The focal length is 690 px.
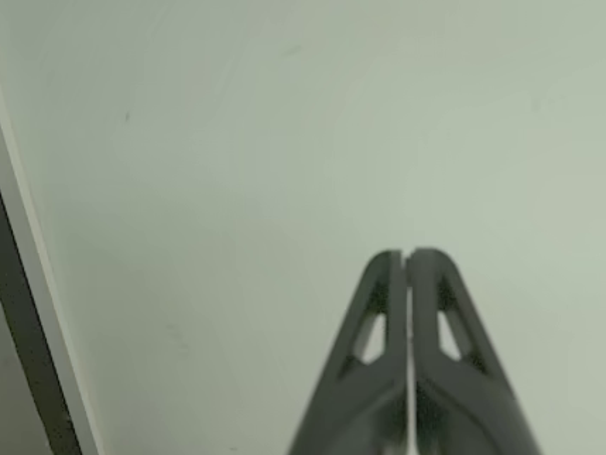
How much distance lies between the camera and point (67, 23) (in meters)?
0.694

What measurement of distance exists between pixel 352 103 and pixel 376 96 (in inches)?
1.01

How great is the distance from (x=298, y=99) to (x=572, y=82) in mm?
271

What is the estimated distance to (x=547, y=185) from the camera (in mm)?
700

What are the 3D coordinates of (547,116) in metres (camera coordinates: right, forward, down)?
(0.244, 0.664, -0.111)

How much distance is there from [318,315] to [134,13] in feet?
1.280

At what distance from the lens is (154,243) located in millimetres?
812

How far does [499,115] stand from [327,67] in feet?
0.583

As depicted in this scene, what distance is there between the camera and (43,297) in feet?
2.828

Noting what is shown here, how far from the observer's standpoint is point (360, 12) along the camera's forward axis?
25.28 inches

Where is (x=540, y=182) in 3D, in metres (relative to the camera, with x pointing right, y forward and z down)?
(0.249, 0.700, -0.046)

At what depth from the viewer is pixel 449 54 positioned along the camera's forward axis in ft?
2.130

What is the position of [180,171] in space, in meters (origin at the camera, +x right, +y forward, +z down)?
(-0.129, 0.760, -0.060)

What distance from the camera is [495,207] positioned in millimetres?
723

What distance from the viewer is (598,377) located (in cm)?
81.6

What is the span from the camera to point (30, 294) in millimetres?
866

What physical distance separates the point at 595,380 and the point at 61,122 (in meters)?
0.685
